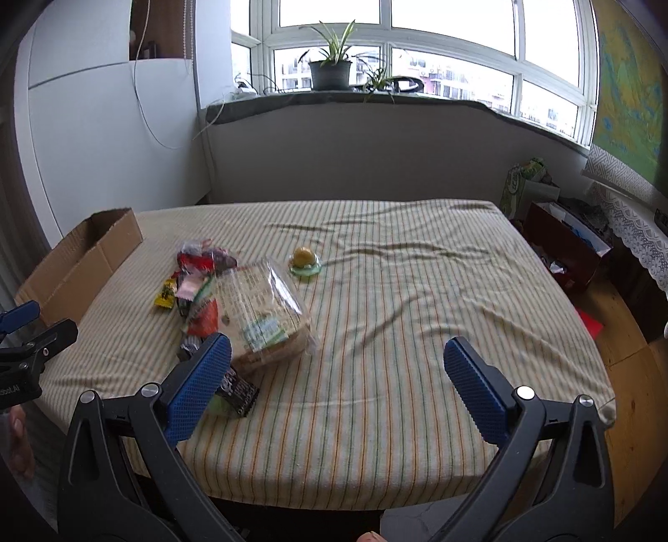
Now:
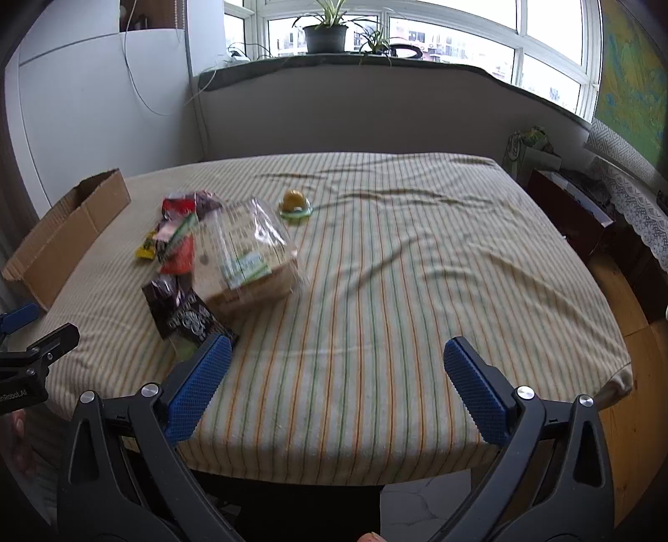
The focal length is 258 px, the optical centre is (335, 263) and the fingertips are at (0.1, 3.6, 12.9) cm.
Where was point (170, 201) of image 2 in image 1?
[188, 257]
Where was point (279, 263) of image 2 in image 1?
[295, 328]
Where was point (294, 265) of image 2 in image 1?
[307, 329]
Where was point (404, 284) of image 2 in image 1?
[404, 342]
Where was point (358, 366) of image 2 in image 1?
[363, 415]
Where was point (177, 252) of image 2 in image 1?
[202, 315]
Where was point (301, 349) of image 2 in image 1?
[314, 401]
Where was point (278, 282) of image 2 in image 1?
[294, 344]
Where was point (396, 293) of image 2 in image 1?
[396, 351]
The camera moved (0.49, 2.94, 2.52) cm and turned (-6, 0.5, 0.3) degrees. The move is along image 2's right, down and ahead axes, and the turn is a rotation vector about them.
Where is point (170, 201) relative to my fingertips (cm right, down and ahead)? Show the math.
In image 1: (188, 257)
Lens distortion: too large to triangulate
Depth ~ 20.5 cm
Right of the camera ~ -15.8 cm
Down from the camera ~ -5.9 cm
From the fingertips = (right, down, depth) - fingertips = (-15.8, -5.9, 20.5) - (0.1, 3.6, 12.9) = (-15.9, -9.5, 7.6) cm
Would closing now pinch that exact spot? no
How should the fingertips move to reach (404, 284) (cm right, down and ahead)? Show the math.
In image 1: (404, 342)
Lens distortion: too large to triangulate
Depth ~ 18.9 cm
Right of the camera ~ 5.2 cm
Down from the camera ~ 1.6 cm
From the fingertips = (right, down, depth) - fingertips = (5.2, 1.6, 18.9) - (0.1, 3.6, 12.9) = (5.1, -2.0, 6.0) cm
Would closing now pinch that exact spot? no
